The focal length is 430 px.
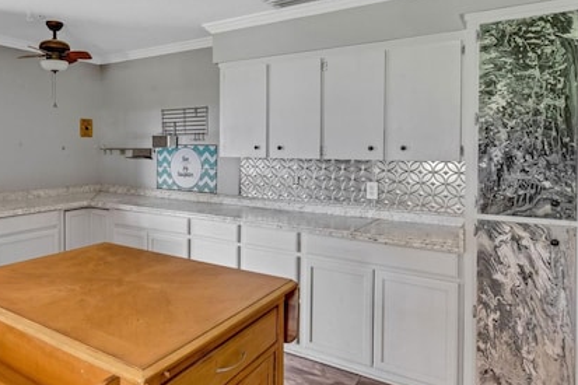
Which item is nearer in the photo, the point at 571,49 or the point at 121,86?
the point at 571,49

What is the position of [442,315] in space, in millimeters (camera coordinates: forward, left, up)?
(2554, -817, -661)

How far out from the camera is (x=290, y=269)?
9.63 ft

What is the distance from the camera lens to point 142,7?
9.52 ft

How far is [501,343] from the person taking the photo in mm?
2420

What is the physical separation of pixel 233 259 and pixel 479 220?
5.30ft

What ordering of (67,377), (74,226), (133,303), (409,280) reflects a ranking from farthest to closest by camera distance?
1. (74,226)
2. (409,280)
3. (133,303)
4. (67,377)

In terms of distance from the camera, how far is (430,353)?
262 centimetres

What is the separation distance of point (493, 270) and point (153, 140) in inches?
121

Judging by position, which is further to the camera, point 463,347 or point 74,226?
point 74,226

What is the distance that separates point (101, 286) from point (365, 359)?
6.08 feet

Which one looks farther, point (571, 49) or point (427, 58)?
point (427, 58)

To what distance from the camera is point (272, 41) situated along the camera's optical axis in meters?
3.25

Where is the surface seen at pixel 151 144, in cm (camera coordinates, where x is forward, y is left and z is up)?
(427, 143, 49)

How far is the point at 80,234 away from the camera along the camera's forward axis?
387cm

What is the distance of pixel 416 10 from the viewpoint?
9.01 feet

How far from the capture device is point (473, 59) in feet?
7.74

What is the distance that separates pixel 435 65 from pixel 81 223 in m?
3.27

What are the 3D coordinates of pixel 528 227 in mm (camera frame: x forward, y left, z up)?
(2324, -1153, -160)

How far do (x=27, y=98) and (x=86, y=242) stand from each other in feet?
5.06

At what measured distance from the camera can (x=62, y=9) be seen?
9.37 feet

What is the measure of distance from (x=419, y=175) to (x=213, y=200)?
5.91ft

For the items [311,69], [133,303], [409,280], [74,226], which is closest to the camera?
[133,303]
